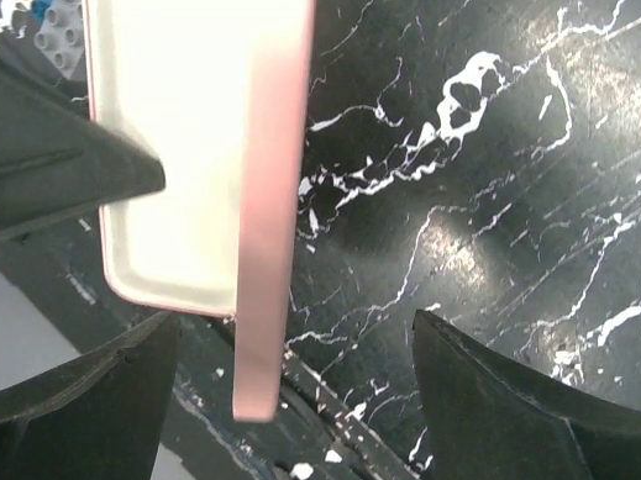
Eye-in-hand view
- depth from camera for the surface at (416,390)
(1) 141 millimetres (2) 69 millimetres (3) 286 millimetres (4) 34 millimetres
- 3
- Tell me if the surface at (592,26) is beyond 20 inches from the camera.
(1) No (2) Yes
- 1
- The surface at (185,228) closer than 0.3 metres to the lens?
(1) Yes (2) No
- 1
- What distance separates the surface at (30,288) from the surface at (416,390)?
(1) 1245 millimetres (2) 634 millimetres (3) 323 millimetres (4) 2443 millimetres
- 3
